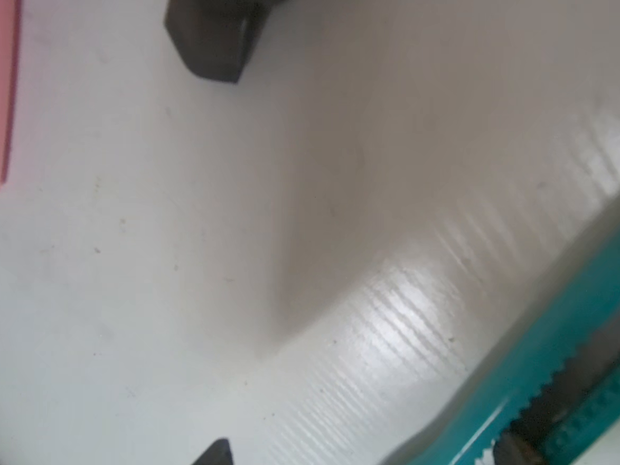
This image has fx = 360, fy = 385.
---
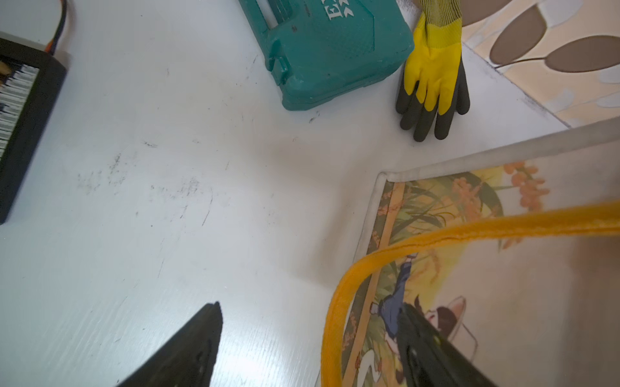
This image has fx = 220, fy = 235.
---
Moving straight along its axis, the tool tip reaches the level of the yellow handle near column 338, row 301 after 2 inches.
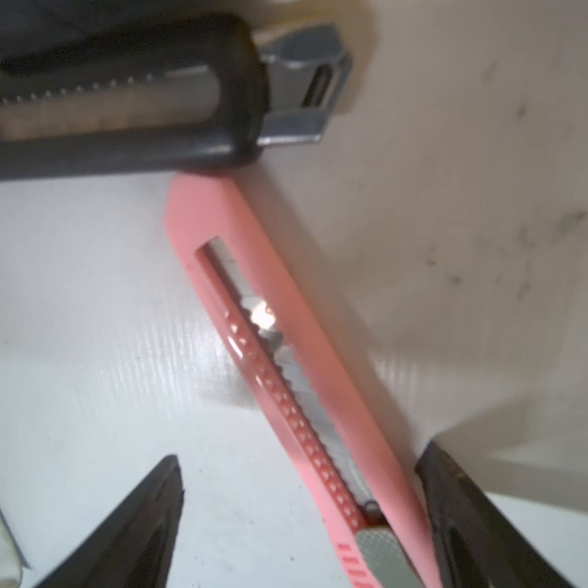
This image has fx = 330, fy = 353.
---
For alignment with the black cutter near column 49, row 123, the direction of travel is left.
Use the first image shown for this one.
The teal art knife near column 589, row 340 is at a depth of 3 inches.
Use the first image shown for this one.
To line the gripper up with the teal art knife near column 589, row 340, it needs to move 2 inches to the right.
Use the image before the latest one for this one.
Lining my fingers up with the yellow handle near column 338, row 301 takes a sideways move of 1 inch to the right.
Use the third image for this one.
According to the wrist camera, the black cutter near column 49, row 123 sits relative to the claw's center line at 3 inches up.
